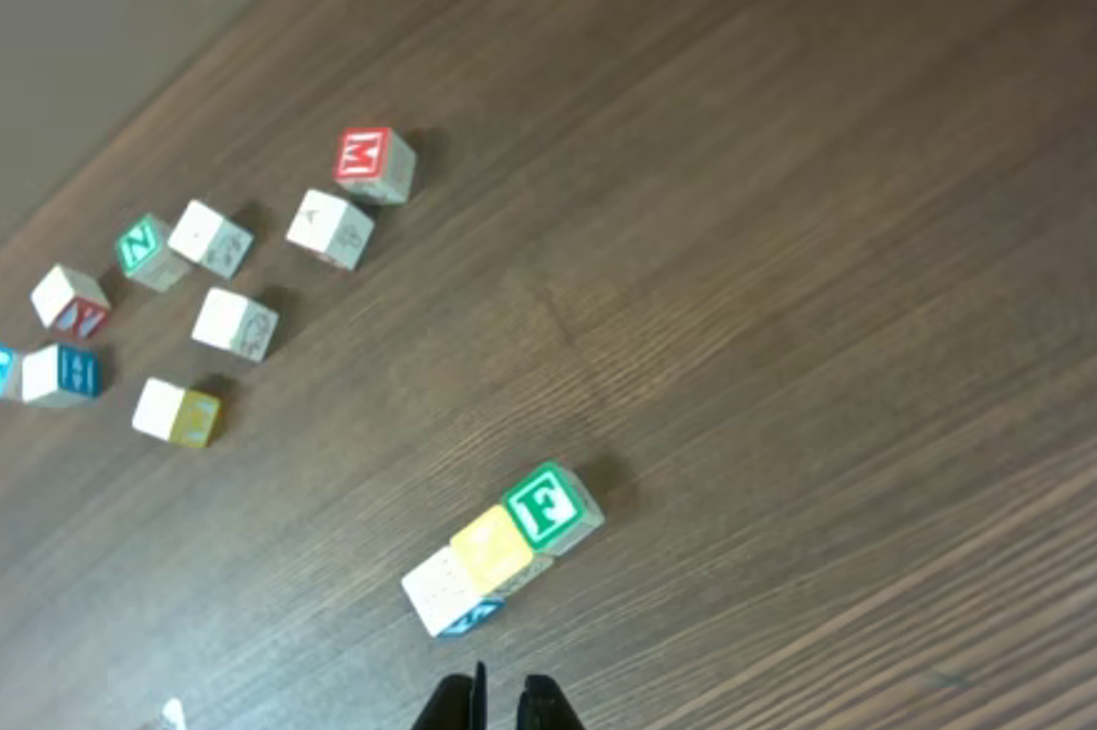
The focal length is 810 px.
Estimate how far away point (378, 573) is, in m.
0.407
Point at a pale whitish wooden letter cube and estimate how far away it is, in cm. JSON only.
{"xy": [333, 228], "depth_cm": 43.1}
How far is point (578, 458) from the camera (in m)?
0.378
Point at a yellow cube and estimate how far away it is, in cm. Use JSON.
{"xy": [498, 558], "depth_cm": 35.1}
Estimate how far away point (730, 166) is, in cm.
37.9
